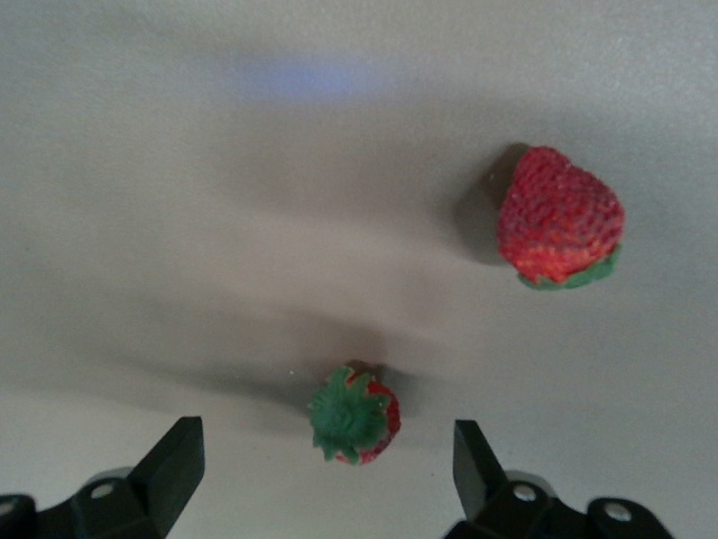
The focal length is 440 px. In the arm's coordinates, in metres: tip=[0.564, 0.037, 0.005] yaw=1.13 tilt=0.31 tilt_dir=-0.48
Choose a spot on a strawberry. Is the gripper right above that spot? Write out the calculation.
Strawberry: pixel (559, 233)
Spot straight below the gripper: (333, 429)
Gap right in the image ~ 0.063 m
Gap up in the image ~ 0.085 m
Image right, in the arm's axes = (cos(yaw), sin(yaw)) = (cos(1.13), sin(1.13)) = (0.427, 0.904)
Image up, in the arm's axes = (-sin(yaw), cos(yaw)) = (-0.904, 0.427)
Move = gap right * image right + gap up * image up = 0.063 * (0.427, 0.904) + 0.085 * (-0.904, 0.427) = (-0.050, 0.093) m
New position = tip + move = (0.564, 0.037) + (-0.050, 0.093) = (0.514, 0.130) m
Length of the move = sqrt((-0.050)**2 + 0.093**2) = 0.106 m
Lined up (within 0.02 m)? 0.106 >= 0.02, so no
